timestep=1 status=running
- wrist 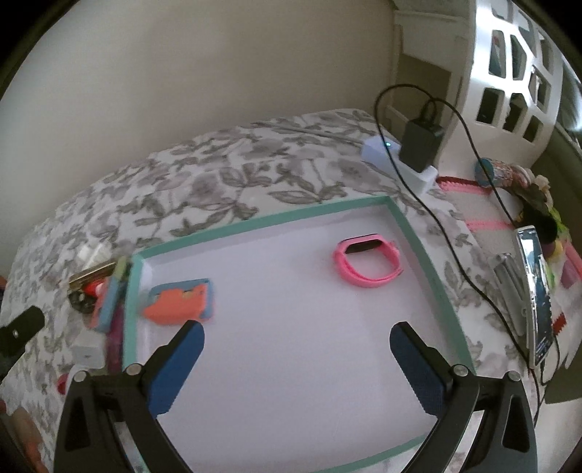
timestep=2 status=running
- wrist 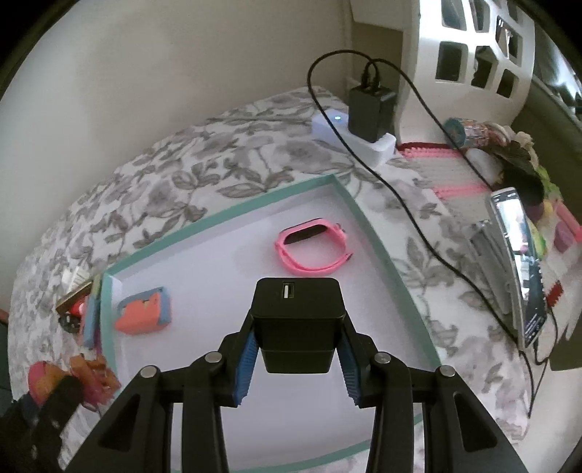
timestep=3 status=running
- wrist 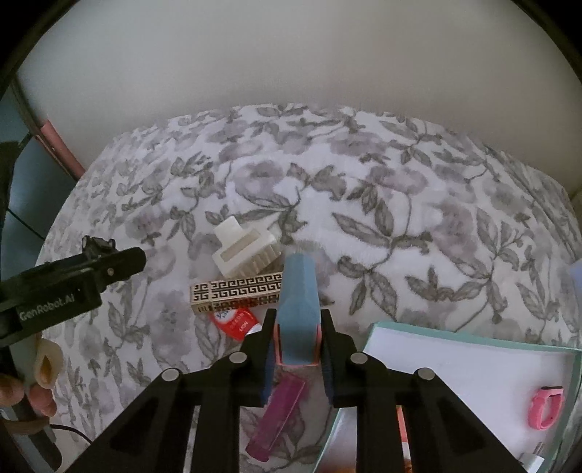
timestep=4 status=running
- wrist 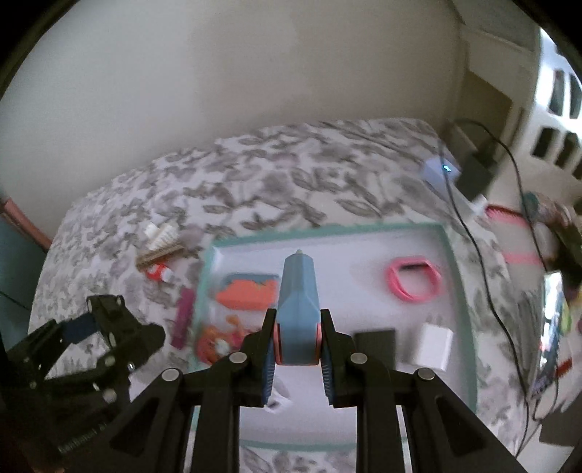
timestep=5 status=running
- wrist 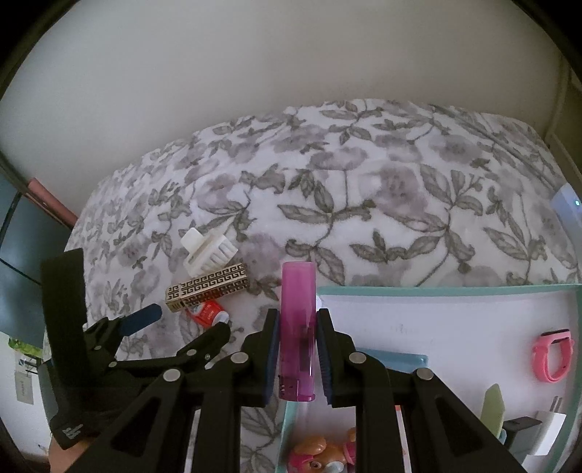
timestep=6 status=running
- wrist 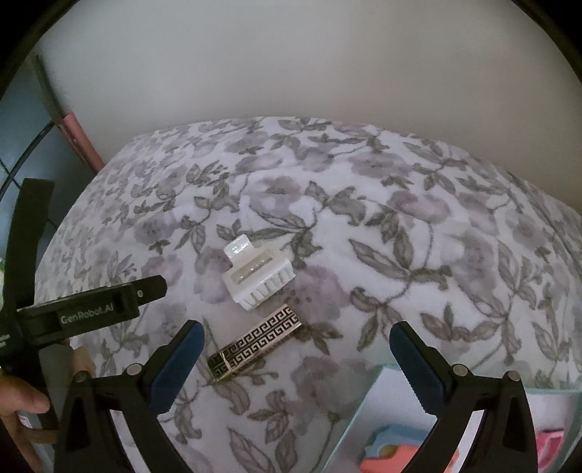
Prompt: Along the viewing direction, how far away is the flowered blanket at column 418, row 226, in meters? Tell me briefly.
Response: 0.179 m or so.

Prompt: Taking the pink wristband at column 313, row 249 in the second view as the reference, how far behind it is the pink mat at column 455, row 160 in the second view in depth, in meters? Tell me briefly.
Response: Roughly 0.059 m farther from the camera.

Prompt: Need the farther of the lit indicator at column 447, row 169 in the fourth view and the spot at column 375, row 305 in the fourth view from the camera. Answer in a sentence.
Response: I think the lit indicator at column 447, row 169 in the fourth view.

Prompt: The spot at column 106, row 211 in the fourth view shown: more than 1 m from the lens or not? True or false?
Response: False

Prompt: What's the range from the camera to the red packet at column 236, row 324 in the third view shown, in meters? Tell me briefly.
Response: The depth is 0.160 m.

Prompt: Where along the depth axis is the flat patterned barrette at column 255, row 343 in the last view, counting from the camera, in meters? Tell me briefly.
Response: 0.152 m, roughly.

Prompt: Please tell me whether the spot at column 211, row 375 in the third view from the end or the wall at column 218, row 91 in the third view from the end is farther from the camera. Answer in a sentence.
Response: That's the wall at column 218, row 91 in the third view from the end.

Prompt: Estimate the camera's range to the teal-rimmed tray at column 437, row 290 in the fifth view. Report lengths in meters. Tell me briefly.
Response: 0.131 m or so.

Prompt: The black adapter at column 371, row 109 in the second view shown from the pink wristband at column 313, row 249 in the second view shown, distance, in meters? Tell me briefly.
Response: 0.167 m

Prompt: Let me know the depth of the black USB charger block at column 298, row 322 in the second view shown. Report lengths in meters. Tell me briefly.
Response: 0.097 m or so.

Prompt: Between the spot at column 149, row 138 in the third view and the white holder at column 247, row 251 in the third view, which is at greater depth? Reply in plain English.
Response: The spot at column 149, row 138 in the third view, I'd say.

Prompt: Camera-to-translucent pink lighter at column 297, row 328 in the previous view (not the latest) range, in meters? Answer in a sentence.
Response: The translucent pink lighter at column 297, row 328 in the previous view (not the latest) sits about 0.116 m away.

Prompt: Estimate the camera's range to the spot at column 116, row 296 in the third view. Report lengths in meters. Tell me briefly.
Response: Looks like 0.213 m.

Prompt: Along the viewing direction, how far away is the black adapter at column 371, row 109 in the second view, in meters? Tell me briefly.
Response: That's 0.195 m.

